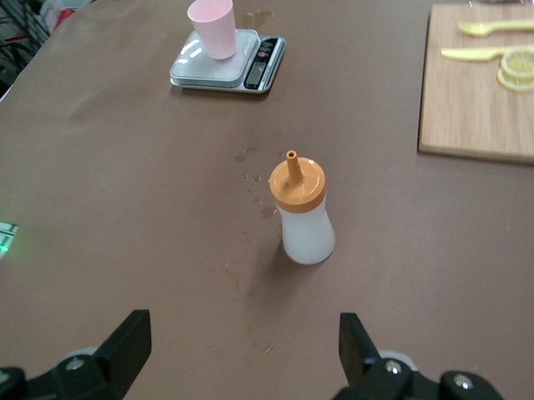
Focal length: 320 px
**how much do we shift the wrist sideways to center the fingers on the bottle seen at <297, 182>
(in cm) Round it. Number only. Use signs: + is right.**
+4

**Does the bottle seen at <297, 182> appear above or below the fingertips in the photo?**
above

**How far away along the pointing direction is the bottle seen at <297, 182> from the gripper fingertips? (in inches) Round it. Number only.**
6

